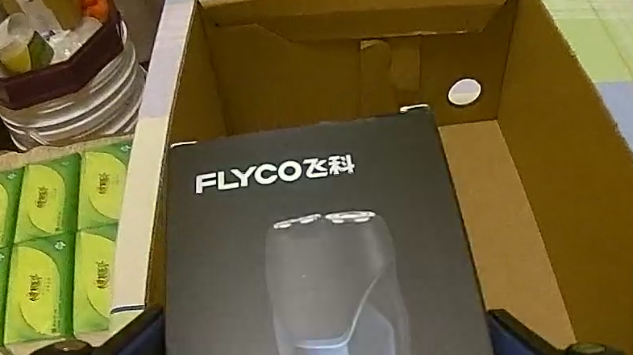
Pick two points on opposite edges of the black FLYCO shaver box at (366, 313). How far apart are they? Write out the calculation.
Actual size ≈ 7.3 cm
Opposite edges: (166, 345), (480, 295)
Size in the image = √((480 − 166)² + (345 − 295)²) = 318 px
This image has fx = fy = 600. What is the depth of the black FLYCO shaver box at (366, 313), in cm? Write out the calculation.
Distance = focal length × actual size ÷ size in the image = 600 × 7.3 ÷ 318 = 13.8 cm
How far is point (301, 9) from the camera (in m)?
0.361
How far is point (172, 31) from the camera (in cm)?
54.5
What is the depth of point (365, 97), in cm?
41.6
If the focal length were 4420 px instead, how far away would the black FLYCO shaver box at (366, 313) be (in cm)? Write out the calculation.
Distance = focal length × actual size ÷ size in the image = 4420 × 7.3 ÷ 318 = 101.5 cm
